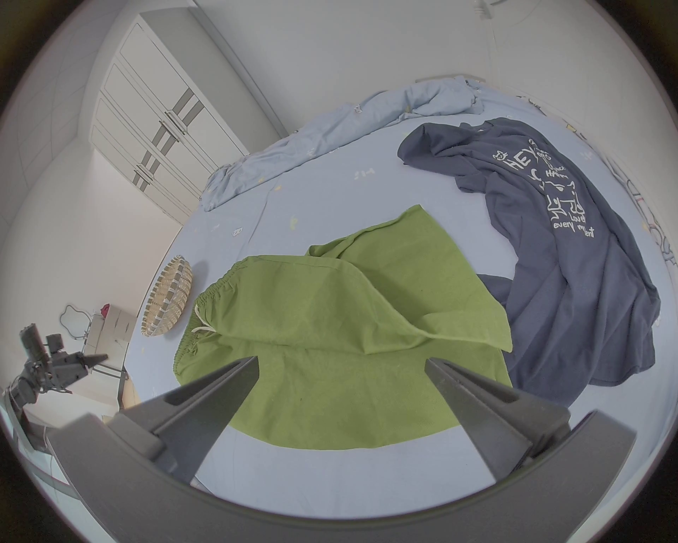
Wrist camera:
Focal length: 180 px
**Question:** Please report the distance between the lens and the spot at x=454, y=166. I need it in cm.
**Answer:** Approximately 28.1 cm

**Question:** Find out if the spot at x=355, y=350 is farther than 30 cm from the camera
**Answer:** No

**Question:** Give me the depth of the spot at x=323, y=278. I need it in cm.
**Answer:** Approximately 24.2 cm

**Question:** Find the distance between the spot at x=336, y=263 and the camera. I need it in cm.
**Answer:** Approximately 24.4 cm

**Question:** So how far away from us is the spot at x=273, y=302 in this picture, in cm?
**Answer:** Approximately 26.9 cm

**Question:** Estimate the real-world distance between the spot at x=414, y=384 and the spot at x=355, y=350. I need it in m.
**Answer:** Approximately 0.076 m

